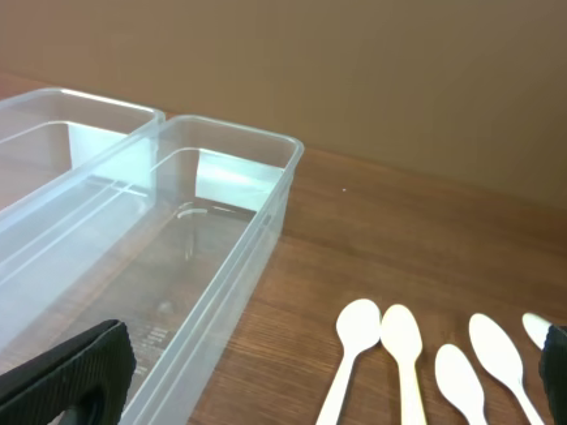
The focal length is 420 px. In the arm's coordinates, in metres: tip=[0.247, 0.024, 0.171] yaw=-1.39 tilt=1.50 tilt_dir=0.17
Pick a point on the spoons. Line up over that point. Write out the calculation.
Spoons: at (446, 360)
Where the gripper would land: below the picture
Offset right in the picture ≈ 0.121 m
Offset up in the picture ≈ 0.161 m
Picture right, in the arm's axes = (cos(yaw), sin(yaw)) = (cos(-1.39), sin(-1.39)) = (0.180, -0.984)
Picture up, in the arm's axes = (-sin(yaw), cos(yaw)) = (0.984, 0.180)
Move = offset right × picture right + offset up × picture up = 0.121 × (0.180, -0.984) + 0.161 × (0.984, 0.180) = (0.180, -0.090) m
Target = tip + move = (0.247, 0.024) + (0.180, -0.090) = (0.427, -0.066) m
Distance to move = √(0.180² + (-0.090)²) = 0.201 m
Lined up before moving (within 0.02 m)? 0.201 ≥ 0.02, so no
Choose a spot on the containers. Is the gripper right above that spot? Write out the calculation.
Containers: at (132, 243)
Where the gripper would land: below the picture
Offset right in the picture ≈ -0.156 m
Offset up in the picture ≈ 0.242 m
Picture right, in the arm's axes = (cos(yaw), sin(yaw)) = (cos(-1.39), sin(-1.39)) = (0.180, -0.984)
Picture up, in the arm's axes = (-sin(yaw), cos(yaw)) = (0.984, 0.180)
Move = offset right × picture right + offset up × picture up = -0.156 × (0.180, -0.984) + 0.242 × (0.984, 0.180) = (0.210, 0.197) m
Target = tip + move = (0.247, 0.024) + (0.210, 0.197) = (0.457, 0.221) m
Distance to move = √(0.210² + 0.197²) = 0.288 m
Lined up (within 0.02 m)? 0.288 ≥ 0.02, so no
